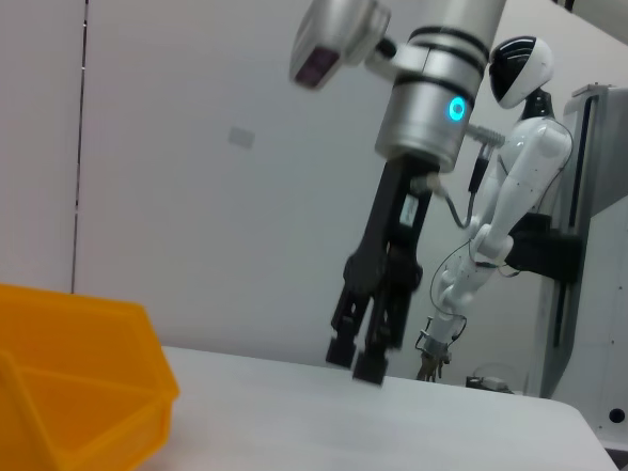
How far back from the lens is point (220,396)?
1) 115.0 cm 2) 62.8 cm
2)
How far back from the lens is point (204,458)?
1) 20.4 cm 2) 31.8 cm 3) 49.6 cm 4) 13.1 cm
3)
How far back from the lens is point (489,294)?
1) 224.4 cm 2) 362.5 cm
1)
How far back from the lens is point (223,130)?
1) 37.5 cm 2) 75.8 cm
2)
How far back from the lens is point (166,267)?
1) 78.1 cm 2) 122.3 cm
1)
